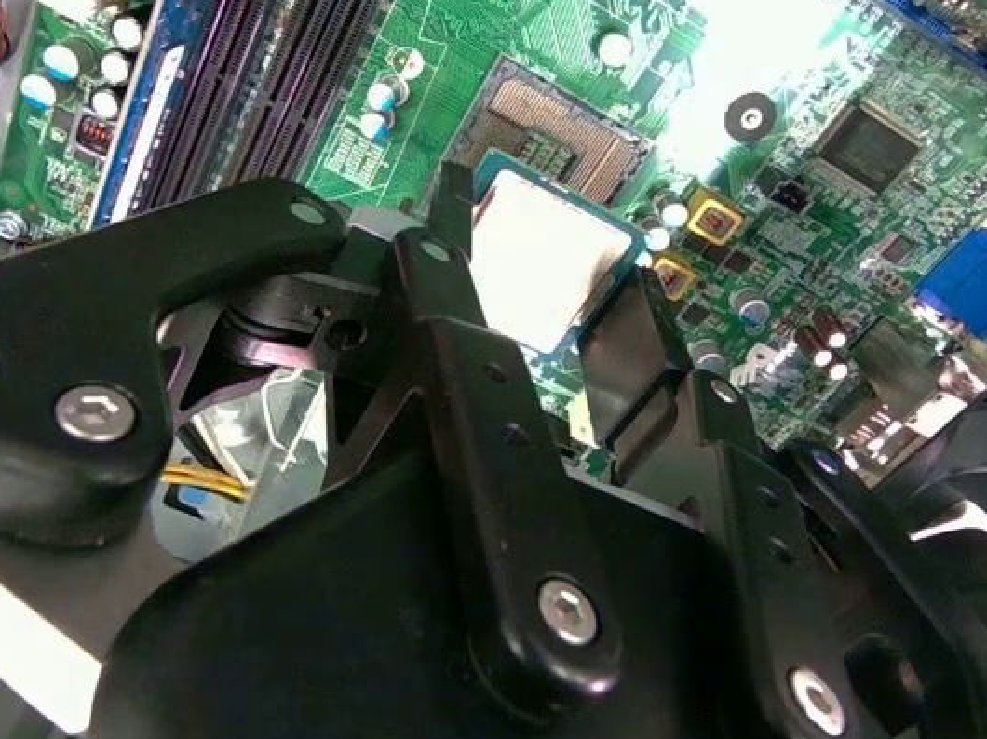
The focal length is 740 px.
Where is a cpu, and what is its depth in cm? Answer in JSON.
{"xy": [544, 254], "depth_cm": 14.6}
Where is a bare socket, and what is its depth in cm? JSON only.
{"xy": [565, 120], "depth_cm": 17.4}
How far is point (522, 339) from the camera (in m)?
0.16
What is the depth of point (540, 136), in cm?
17.7
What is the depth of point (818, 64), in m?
0.17
